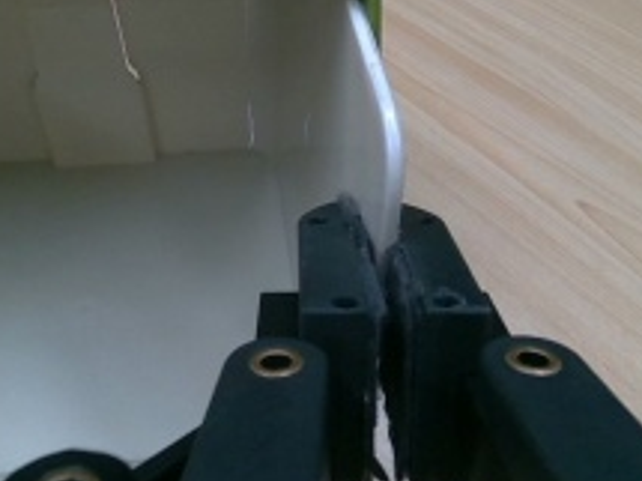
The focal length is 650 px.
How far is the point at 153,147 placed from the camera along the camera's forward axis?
24.0cm

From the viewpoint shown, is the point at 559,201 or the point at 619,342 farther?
the point at 559,201

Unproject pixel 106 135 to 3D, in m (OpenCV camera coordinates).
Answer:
(-0.078, -0.038, 0.234)

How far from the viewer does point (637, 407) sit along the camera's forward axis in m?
0.194

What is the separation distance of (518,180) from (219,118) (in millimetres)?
117

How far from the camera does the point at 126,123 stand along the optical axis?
0.231 metres

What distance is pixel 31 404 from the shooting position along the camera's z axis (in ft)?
0.600

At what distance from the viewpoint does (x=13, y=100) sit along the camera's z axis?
8.81 inches

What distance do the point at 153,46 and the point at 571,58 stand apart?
202 mm

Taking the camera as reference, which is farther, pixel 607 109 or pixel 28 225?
pixel 607 109

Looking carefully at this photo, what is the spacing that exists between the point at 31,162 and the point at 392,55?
166mm

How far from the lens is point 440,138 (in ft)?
0.872

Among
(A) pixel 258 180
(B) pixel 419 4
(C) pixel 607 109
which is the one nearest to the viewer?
(A) pixel 258 180

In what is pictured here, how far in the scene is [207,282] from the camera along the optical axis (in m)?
0.210

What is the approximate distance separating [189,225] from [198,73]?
0.174 feet

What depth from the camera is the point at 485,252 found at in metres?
0.228

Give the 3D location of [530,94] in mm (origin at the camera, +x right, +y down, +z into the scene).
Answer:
(94, -66, 289)

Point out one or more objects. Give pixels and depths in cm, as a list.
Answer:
- drawer (55, 285): 20.8 cm
